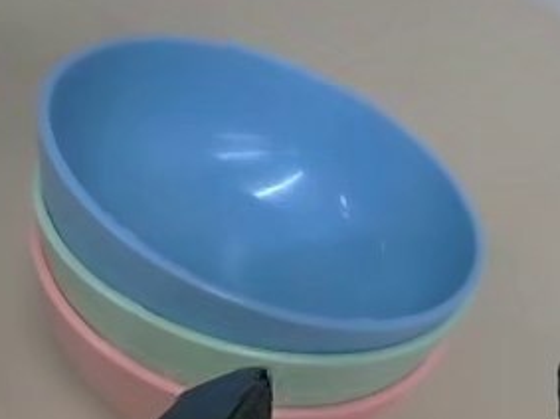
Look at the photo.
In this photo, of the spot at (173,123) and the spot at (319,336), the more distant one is the spot at (173,123).
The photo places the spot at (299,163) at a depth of 12.0 inches.
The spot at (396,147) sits 11.6 inches from the camera.
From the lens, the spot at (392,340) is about 8.3 inches away.
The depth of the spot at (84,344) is 8.6 inches.
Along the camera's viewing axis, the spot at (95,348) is 8.5 inches out.
